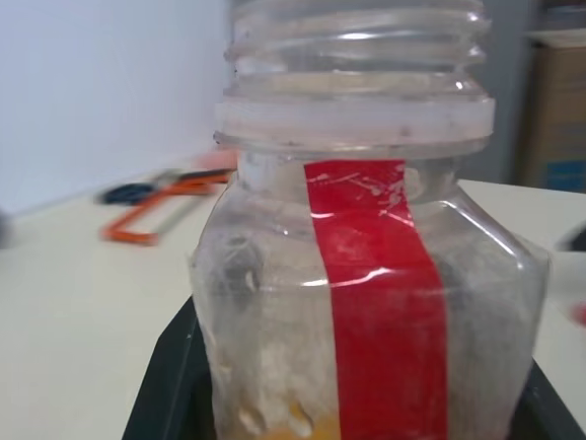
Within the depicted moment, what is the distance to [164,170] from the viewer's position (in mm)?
693

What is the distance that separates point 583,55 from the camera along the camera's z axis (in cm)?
89.1

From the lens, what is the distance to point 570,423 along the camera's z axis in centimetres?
6.4

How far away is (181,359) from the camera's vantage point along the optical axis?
65mm

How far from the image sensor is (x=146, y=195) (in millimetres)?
555

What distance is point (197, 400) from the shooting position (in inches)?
2.42

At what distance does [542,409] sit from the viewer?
0.065 metres

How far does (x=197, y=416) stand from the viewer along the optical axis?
61 mm
